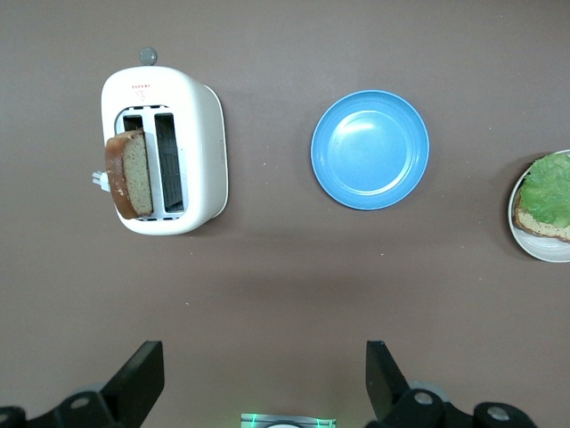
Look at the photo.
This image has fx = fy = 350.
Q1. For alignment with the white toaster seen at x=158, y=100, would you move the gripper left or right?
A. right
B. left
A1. B

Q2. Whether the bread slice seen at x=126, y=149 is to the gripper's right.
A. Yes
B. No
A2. B

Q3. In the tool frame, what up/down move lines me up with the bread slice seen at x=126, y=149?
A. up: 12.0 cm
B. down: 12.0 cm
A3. A

